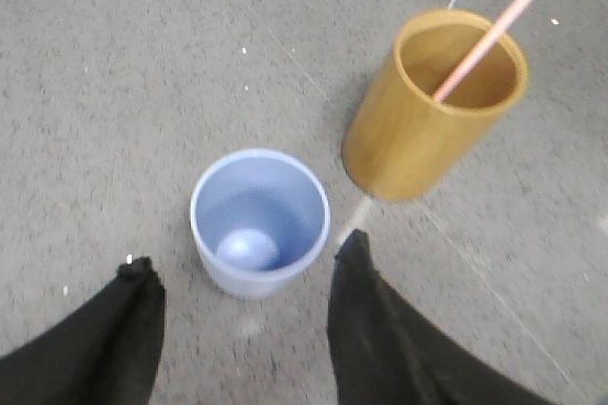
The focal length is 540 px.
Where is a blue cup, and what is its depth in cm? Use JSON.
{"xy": [260, 209], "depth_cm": 37.0}
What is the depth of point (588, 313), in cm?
39.9
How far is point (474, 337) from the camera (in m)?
0.385
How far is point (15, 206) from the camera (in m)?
0.400
